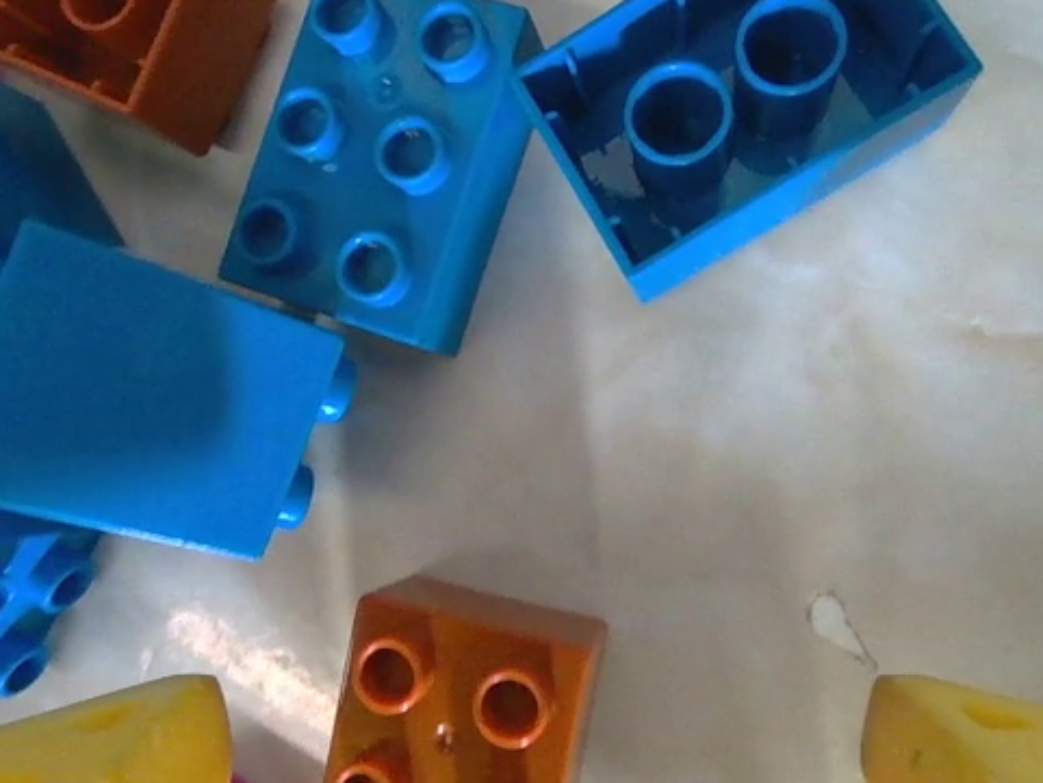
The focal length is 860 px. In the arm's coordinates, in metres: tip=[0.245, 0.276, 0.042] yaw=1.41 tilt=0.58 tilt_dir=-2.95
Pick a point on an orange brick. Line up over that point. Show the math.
Orange brick: pixel (467, 734)
Spot straight below the gripper: (570, 690)
Error right in the image: about -0.013 m
Error up in the image: about -0.006 m
Image right, in the arm's axes = (cos(yaw), sin(yaw)) = (cos(1.41), sin(1.41)) = (0.160, 0.987)
Image up, in the arm's axes = (-sin(yaw), cos(yaw)) = (-0.987, 0.160)
Move = error right * image right + error up * image up = -0.013 * (0.160, 0.987) + (-0.006) * (-0.987, 0.160) = (0.004, -0.014) m
Target = tip + move = (0.245, 0.276) + (0.004, -0.014) = (0.249, 0.262) m
Distance to move = sqrt(0.004^2 + (-0.014)^2) = 0.015 m
Already lined up (within 0.02 m)? 0.015 < 0.02, so yes
